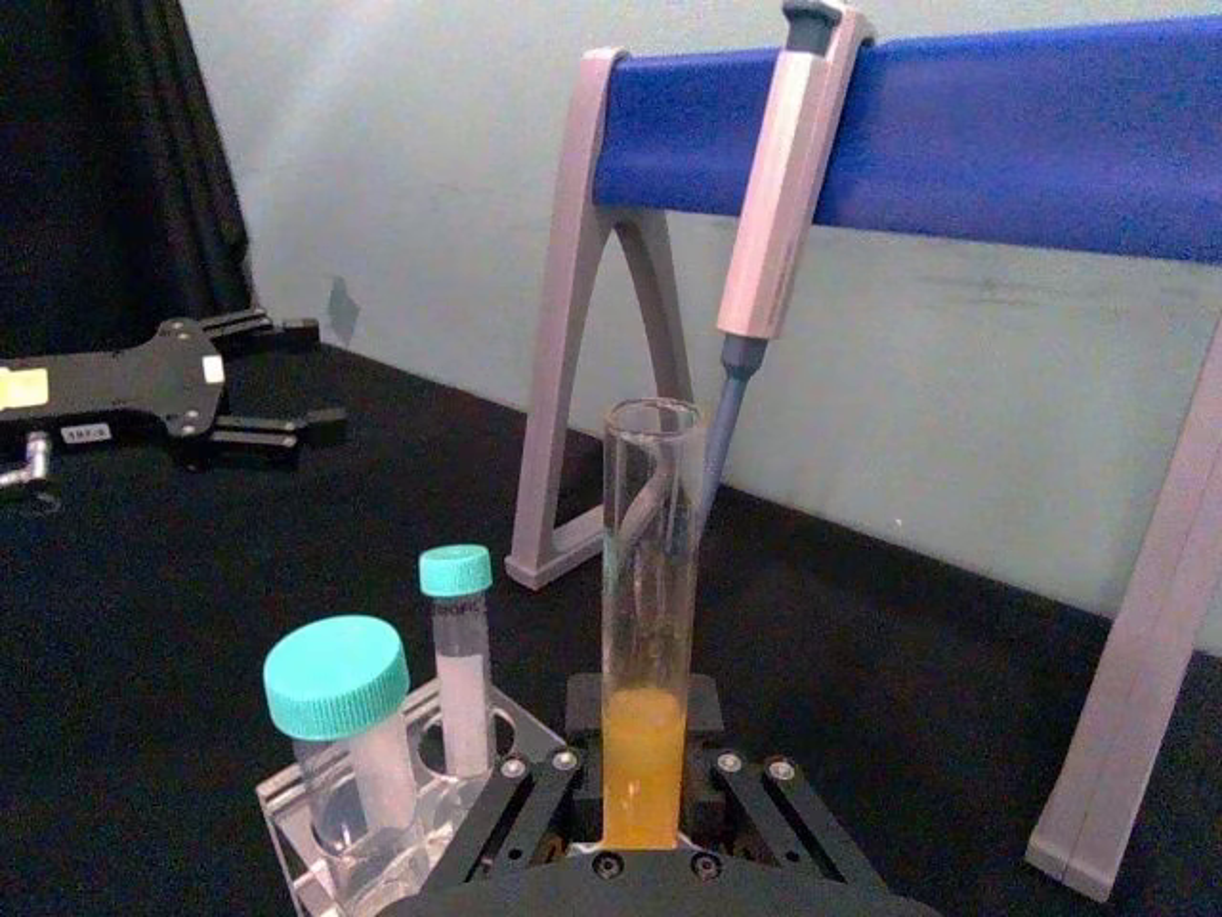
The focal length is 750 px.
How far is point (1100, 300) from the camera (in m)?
0.34
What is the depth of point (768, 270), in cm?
28.1
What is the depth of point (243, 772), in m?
0.30
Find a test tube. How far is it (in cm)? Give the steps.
Position in the image: (634, 749)
Edges: (604, 623), (692, 624)
Size in pixels = sqrt((692 - 604)^2 + (624 - 623)^2) = 88 px
Physical size ≈ 1.5 cm
Distance = focal length * physical size / size in pixels = 750 * 1.5 / 88 = 12.8 cm
